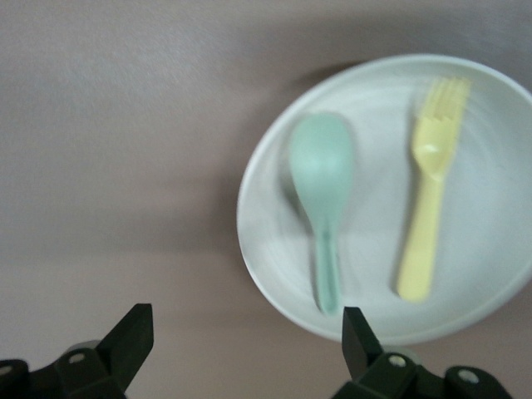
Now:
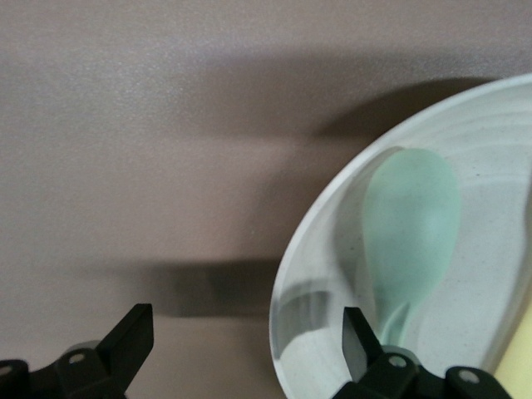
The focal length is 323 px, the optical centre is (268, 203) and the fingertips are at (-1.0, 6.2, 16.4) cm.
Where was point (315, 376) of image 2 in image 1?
[280, 277]
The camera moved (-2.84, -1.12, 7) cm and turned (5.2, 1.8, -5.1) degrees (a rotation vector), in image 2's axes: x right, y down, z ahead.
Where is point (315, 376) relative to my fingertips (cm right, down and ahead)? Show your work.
In image 1: (280, 277)
Lens distortion: small
Without the rotation = (280, 277) rotated by (-5.2, -1.8, 5.1) degrees = (262, 309)
Parallax in y = 309 - 376 = -67 px
Pixels from centre = 309 - 203 = 106 px
Depth = (focal length * move down - pixels from centre * move ahead) / parallax = (323 * (-1.12) - 106 * 7) / (-67) = (-361.76 - 742) / (-67) = -1103.76 / (-67) = 16.5 cm
Right of the camera = (x - centre x) * depth / focal length = (315 - 268) * 16.5 / 323 = 2.4 cm
Down from the camera = (y - centre y) * depth / focal length = (376 - 203) * 16.5 / 323 = 8.8 cm
Offset = (right, down, depth) - fingertips = (2.4, 8.8, 16.5) - (-1.0, 6.2, 16.4) = (3.4, 2.6, 0.1) cm
Between the fingers? no
